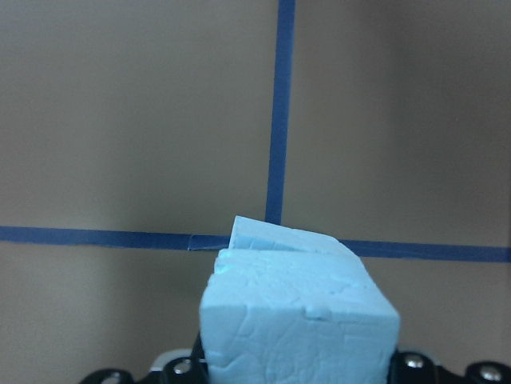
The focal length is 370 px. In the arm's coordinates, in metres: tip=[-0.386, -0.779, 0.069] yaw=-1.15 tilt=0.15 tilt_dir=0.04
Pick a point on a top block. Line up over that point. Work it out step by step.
Top block: pixel (299, 320)
Where the gripper would land: (286, 326)
Gap right in the picture ≈ 0.000 m
Gap up in the picture ≈ 0.015 m
Picture right, in the arm's axes = (cos(yaw), sin(yaw)) = (cos(-1.15), sin(-1.15)) = (0.408, -0.913)
Picture up, in the arm's axes = (-sin(yaw), cos(yaw)) = (0.913, 0.408)
Move = gap right * picture right + gap up * picture up = 0.000 * (0.408, -0.913) + 0.015 * (0.913, 0.408) = (0.014, 0.006) m
Goal = tip + move = (-0.386, -0.779) + (0.014, 0.006) = (-0.372, -0.773) m
Length of the move = sqrt(0.014^2 + 0.006^2) = 0.015 m
Lined up before moving (within 0.02 m)? 0.015 < 0.02, so yes
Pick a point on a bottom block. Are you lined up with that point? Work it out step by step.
Bottom block: pixel (279, 237)
Where the gripper would land: (286, 326)
Gap right in the picture ≈ 0.003 m
Gap up in the picture ≈ 0.035 m
Picture right, in the arm's axes = (cos(yaw), sin(yaw)) = (cos(-1.15), sin(-1.15)) = (0.408, -0.913)
Picture up, in the arm's axes = (-sin(yaw), cos(yaw)) = (0.913, 0.408)
Move = gap right * picture right + gap up * picture up = 0.003 * (0.408, -0.913) + 0.035 * (0.913, 0.408) = (0.033, 0.012) m
Goal = tip + move = (-0.386, -0.779) + (0.033, 0.012) = (-0.353, -0.767) m
Length of the move = sqrt(0.033^2 + 0.012^2) = 0.035 m
Lined up (within 0.02 m)? 0.035 >= 0.02, so no
